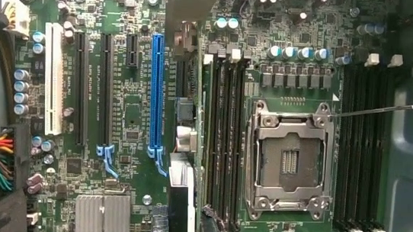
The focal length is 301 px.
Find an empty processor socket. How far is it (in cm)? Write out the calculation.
Location: (289, 160)
Endpoints: (286, 211), (291, 112)
Span in pixels = √((291 - 286)² + (211 - 112)²) = 99 px
True span ≈ 8.4 cm
Distance from the camera = focal length × true span / span in pixels = 301 × 8.4 / 99 = 25.5 cm
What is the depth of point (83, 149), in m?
0.25
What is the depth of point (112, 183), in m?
0.25
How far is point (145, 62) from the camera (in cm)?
24.7
